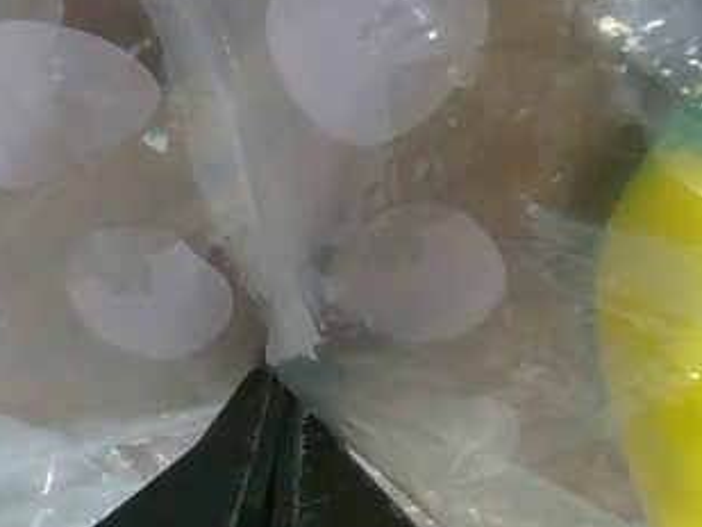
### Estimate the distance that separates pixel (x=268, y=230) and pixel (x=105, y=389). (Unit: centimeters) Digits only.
5

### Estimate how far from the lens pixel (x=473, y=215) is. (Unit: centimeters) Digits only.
12

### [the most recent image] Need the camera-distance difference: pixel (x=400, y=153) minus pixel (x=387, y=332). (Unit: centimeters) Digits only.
-2

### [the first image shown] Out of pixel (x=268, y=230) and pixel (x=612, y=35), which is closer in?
pixel (x=612, y=35)

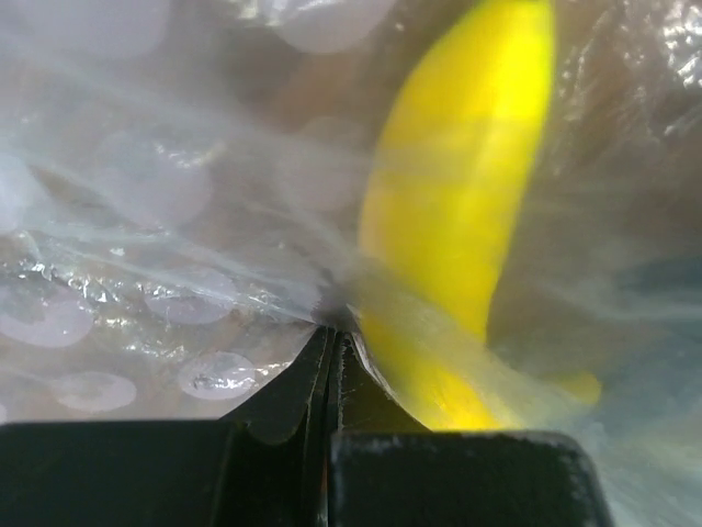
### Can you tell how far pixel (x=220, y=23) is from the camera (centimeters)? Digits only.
8

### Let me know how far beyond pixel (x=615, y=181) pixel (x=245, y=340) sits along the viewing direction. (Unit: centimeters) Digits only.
3

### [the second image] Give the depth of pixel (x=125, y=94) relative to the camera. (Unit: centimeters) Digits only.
9

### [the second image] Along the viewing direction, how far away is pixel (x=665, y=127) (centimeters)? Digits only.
11

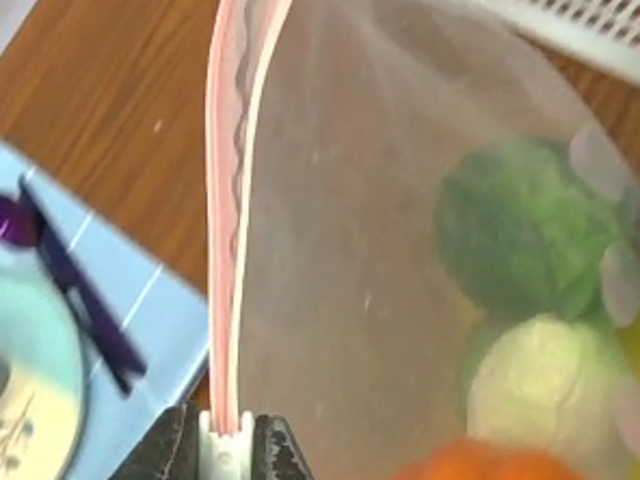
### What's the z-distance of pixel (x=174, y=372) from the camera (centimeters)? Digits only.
54

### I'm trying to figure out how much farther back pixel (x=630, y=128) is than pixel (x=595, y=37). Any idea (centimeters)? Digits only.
9

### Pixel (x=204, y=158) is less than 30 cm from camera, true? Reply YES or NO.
NO

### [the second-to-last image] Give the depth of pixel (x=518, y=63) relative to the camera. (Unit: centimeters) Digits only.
9

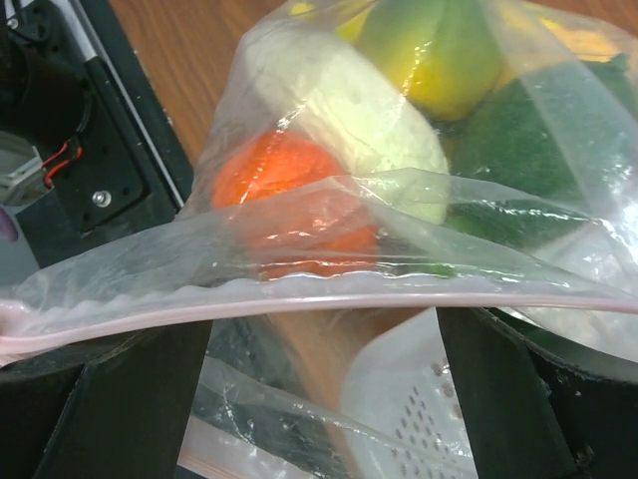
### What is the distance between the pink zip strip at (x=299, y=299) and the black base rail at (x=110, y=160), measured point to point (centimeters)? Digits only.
29

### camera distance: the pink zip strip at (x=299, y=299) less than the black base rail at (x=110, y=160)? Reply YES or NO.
YES

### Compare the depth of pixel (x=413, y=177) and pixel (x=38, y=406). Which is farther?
pixel (x=413, y=177)

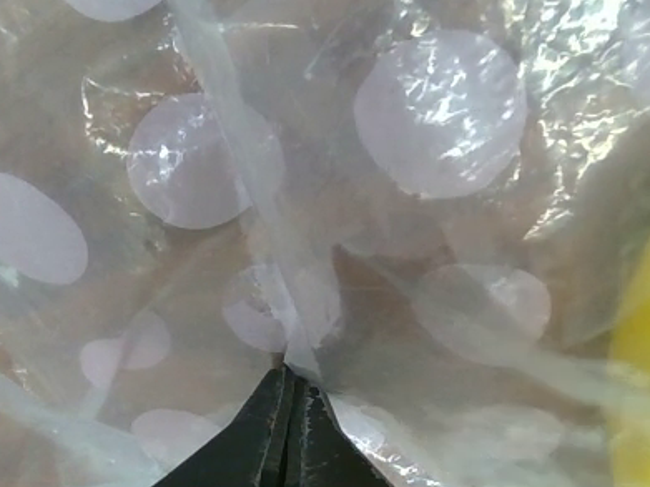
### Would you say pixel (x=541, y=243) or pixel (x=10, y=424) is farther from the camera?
pixel (x=10, y=424)

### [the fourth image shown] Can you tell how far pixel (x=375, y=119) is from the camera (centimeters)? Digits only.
18

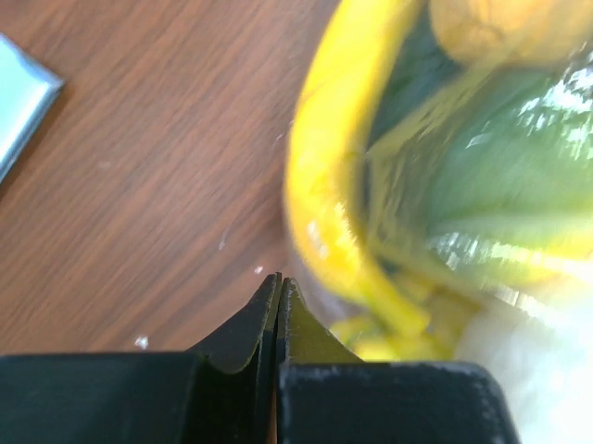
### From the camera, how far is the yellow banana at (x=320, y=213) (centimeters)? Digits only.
15

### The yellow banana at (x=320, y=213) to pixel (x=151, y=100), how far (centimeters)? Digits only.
11

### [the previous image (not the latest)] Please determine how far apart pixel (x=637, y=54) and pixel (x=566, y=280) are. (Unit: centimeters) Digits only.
4

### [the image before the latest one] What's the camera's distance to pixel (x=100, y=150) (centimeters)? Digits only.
11

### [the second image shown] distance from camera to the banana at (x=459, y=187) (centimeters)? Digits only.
11

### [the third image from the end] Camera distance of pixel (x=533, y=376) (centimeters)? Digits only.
8

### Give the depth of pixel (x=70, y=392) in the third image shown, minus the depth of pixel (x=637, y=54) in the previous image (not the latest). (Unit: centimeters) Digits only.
48

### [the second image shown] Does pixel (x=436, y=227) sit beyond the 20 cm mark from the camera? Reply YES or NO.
NO

